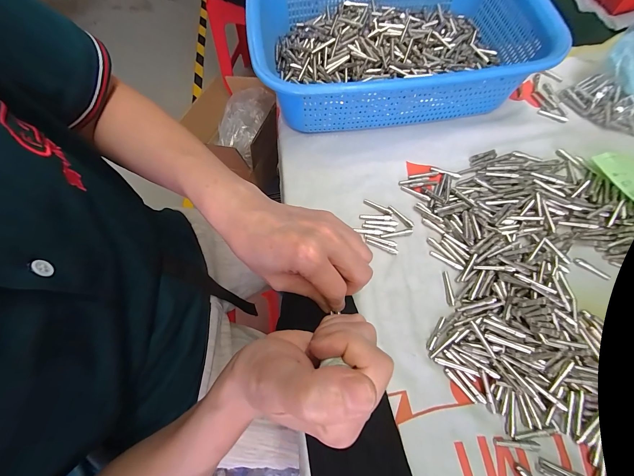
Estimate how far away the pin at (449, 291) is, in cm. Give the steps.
Opposite edges: (446, 271), (451, 306)
Physical size ≈ 3.0 cm
Apparent size = sqrt((451 - 446)^2 + (306 - 271)^2) = 35 px
Focal length ≈ 280 px
Distance = focal length * physical size / apparent size = 280 * 3.0 / 35 = 24.0 cm
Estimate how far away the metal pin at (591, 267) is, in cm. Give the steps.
Opposite edges: (573, 259), (610, 278)
Physical size ≈ 3.6 cm
Apparent size = sqrt((610 - 573)^2 + (278 - 259)^2) = 42 px
Distance = focal length * physical size / apparent size = 280 * 3.6 / 42 = 24.0 cm
